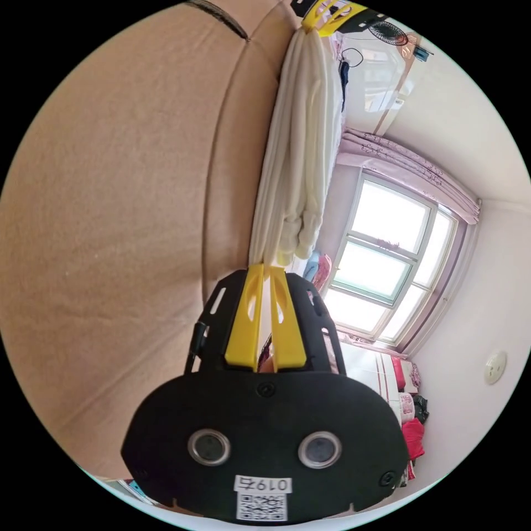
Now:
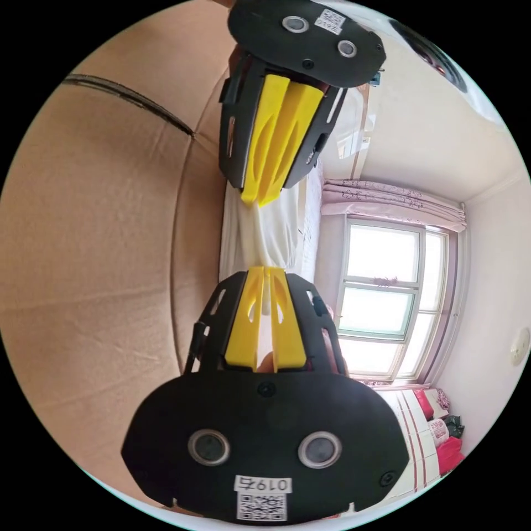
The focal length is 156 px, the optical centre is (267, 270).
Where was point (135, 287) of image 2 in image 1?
[158, 224]
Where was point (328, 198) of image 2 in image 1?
[346, 148]
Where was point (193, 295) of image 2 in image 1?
[227, 235]
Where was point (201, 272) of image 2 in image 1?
[237, 206]
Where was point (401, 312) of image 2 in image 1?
[396, 278]
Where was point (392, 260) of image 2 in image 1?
[398, 226]
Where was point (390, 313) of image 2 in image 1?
[385, 277]
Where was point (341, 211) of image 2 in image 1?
[357, 163]
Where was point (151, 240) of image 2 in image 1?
[184, 155]
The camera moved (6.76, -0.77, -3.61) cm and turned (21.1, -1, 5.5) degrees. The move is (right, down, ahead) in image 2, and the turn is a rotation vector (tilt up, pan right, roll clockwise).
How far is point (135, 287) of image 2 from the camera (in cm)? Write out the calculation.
In image 1: (158, 224)
Lens distortion: too large to triangulate
Depth ≈ 13.7 cm
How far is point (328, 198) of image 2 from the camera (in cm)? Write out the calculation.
In image 1: (346, 148)
Lens distortion: too large to triangulate
Depth ≈ 278.8 cm
